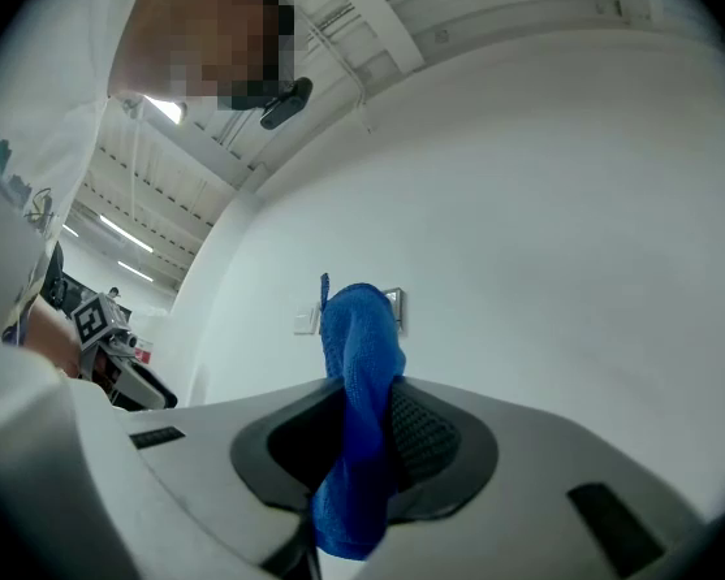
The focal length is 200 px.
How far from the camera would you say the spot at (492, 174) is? Approximately 34.5 centimeters.
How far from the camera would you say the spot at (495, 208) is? Approximately 31.5 centimeters.
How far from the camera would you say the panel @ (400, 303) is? Approximately 37.2 centimeters.
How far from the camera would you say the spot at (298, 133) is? Approximately 134.6 centimeters.
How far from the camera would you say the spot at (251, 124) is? Approximately 124.7 centimeters.
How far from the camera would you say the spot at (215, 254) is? Approximately 130.9 centimeters.
